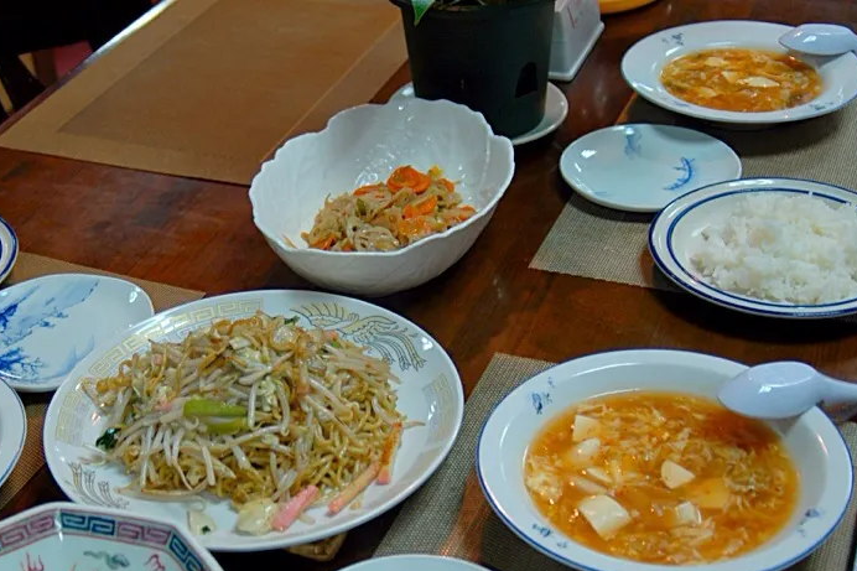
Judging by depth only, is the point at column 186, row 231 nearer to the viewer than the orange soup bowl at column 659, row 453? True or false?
false
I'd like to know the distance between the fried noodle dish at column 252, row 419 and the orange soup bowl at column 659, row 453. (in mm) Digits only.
257
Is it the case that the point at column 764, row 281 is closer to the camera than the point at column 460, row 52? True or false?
true
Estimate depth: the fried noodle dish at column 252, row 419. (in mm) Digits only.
899
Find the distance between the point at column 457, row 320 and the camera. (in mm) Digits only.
1016
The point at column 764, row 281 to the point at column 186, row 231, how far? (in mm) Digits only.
474
